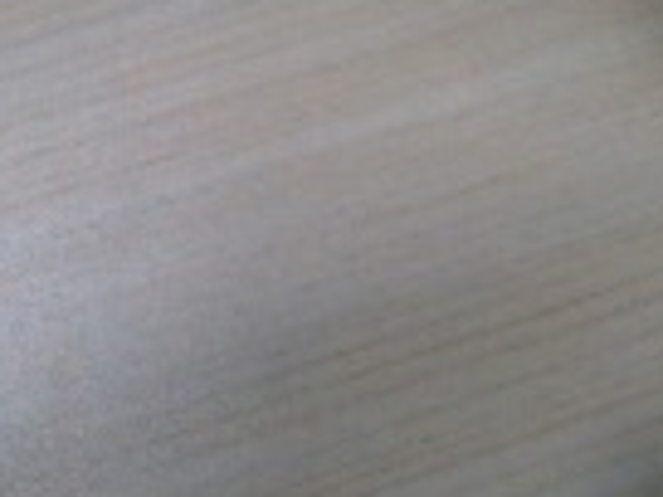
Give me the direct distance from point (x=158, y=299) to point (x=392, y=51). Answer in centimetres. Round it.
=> 4 cm.
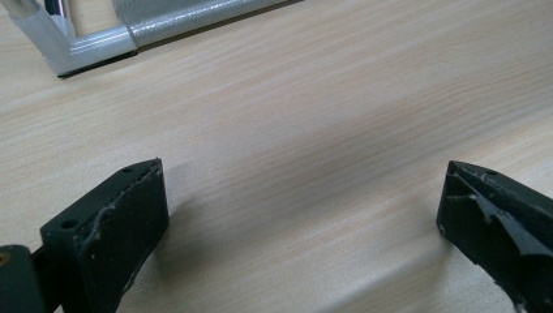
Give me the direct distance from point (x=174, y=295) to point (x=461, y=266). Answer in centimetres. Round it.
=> 9 cm.
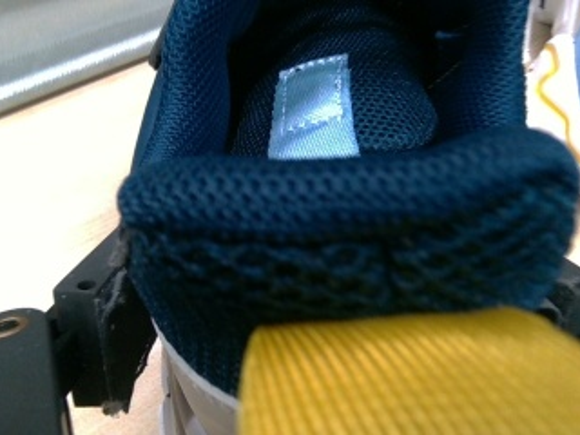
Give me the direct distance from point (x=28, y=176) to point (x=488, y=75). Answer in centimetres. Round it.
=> 17 cm.
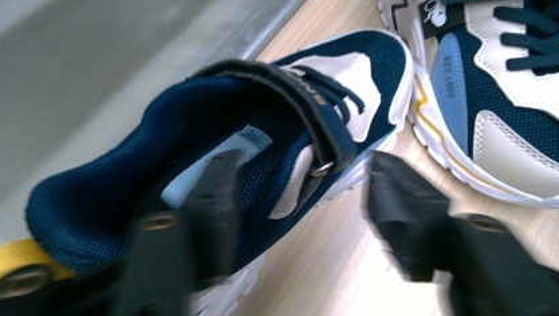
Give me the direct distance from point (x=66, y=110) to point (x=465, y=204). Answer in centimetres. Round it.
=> 28 cm.
